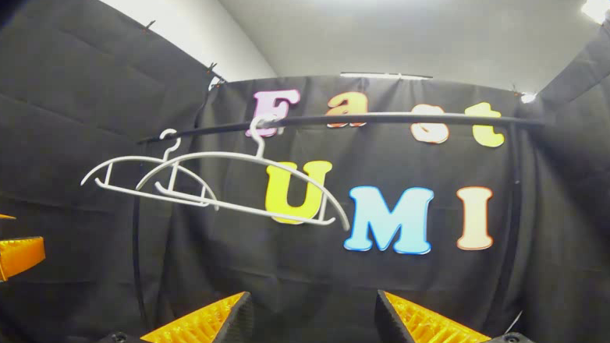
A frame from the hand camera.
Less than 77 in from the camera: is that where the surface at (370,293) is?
Yes.
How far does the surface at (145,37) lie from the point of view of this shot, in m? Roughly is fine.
Estimated at 0.95 m.
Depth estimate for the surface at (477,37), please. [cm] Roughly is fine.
Depth: 180 cm.
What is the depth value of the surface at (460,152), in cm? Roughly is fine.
94 cm from the camera.
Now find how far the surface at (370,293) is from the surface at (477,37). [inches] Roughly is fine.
About 111 in apart.
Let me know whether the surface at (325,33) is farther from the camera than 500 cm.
No.
